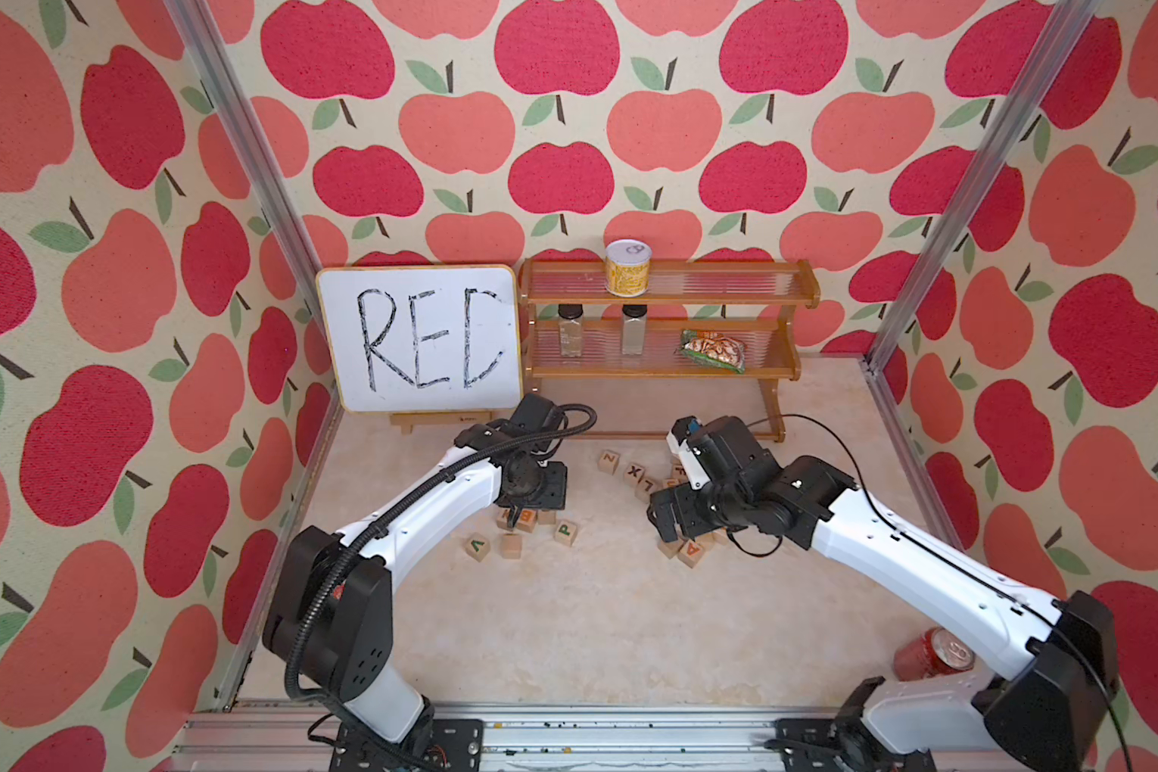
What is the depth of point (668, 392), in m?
1.165
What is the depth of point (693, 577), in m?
0.911
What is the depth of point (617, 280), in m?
0.897
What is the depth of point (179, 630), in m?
0.742
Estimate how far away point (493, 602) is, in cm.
88.3
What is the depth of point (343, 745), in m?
0.751
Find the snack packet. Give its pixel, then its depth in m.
(729, 350), 0.953 m
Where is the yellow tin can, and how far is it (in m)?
(628, 264), 0.881 m
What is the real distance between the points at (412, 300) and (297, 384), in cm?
29.5
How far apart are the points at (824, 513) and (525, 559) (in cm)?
54.6
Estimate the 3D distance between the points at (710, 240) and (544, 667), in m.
0.805
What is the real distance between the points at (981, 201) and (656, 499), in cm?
78.9
